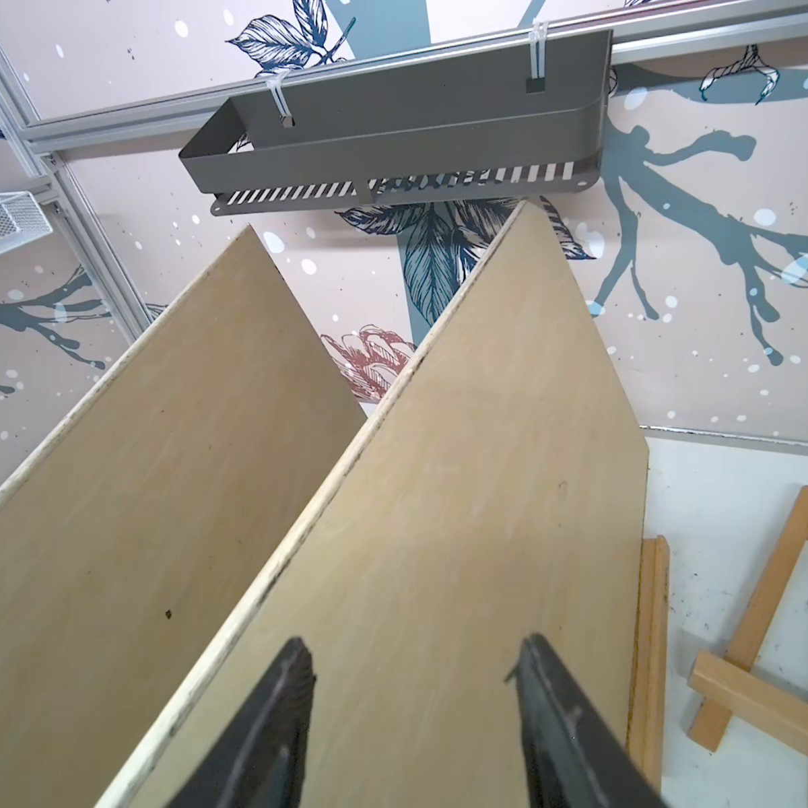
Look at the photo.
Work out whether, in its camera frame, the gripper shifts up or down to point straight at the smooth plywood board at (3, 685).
It's down.
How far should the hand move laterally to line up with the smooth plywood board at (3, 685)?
Probably 6.6 in to the left.
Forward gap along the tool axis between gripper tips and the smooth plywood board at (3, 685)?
2.0 in forward.
